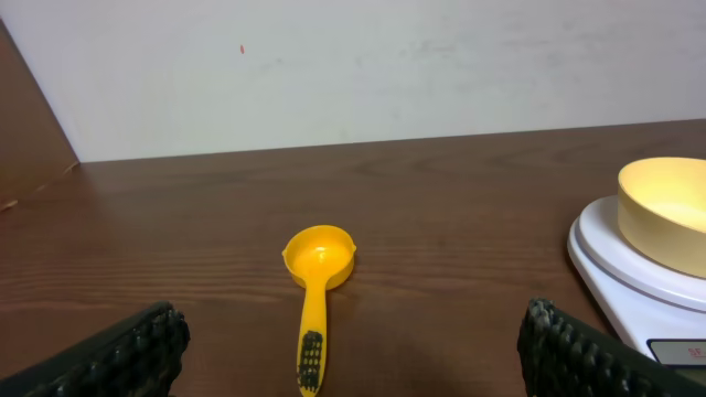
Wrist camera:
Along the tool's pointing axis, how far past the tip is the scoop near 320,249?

22.5 centimeters

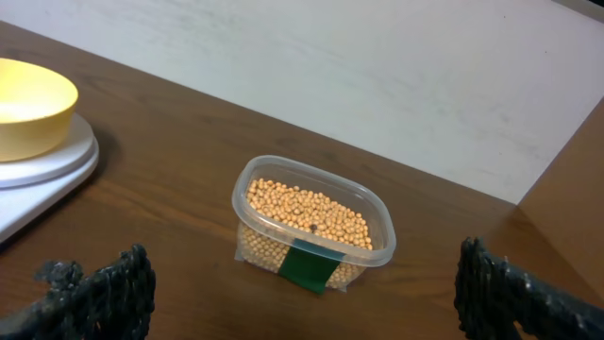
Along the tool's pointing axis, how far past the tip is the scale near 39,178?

15.8 centimeters

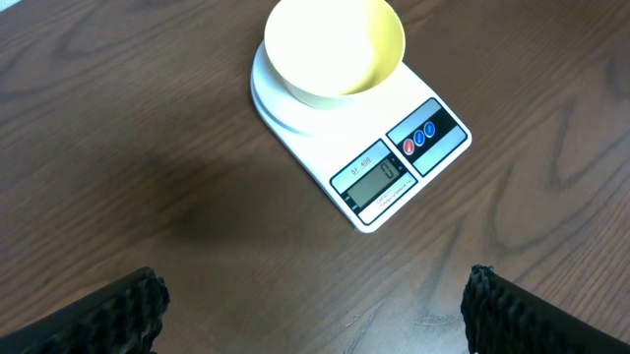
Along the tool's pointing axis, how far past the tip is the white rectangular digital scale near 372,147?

21.7 centimeters

